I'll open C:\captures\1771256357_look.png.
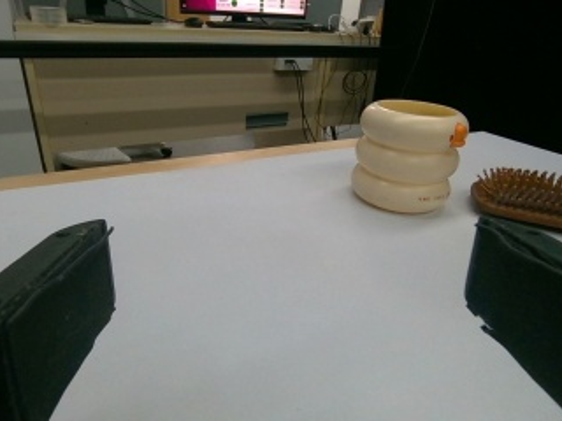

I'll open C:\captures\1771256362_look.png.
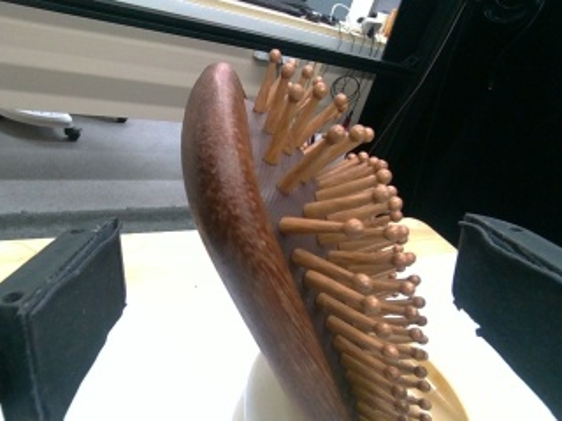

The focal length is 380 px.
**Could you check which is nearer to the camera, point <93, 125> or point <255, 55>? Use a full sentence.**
Depth-wise, of point <93, 125> and point <255, 55>, the nearer is point <255, 55>.

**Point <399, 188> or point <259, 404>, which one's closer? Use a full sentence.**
From the camera's viewpoint, the closer of point <259, 404> and point <399, 188> is point <259, 404>.

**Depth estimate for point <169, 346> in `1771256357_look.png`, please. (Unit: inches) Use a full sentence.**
The depth of point <169, 346> in `1771256357_look.png` is 9 inches.

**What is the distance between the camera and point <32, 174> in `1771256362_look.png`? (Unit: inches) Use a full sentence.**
The depth of point <32, 174> in `1771256362_look.png` is 52 inches.

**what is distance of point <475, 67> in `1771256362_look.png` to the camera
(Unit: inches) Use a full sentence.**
From the lens, point <475, 67> in `1771256362_look.png` is about 50 inches away.

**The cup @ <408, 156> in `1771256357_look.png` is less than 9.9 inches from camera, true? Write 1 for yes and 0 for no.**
0

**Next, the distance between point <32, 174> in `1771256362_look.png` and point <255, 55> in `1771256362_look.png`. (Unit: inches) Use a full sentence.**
Taking depth into account, point <32, 174> in `1771256362_look.png` and point <255, 55> in `1771256362_look.png` are 36 inches apart.

